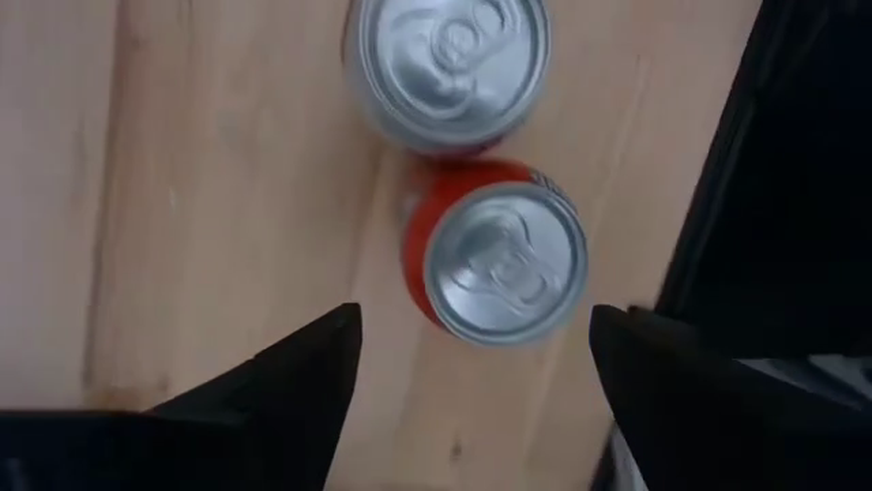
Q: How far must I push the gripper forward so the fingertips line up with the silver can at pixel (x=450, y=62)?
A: Approximately 0.036 m.
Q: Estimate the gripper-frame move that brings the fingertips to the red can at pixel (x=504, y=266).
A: 0.010 m to the right, 0.003 m up and 0.032 m forward to reach the red can at pixel (x=504, y=266).
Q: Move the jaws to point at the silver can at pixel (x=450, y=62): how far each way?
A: Move 0.007 m to the left and 0.062 m up to align with the silver can at pixel (x=450, y=62).
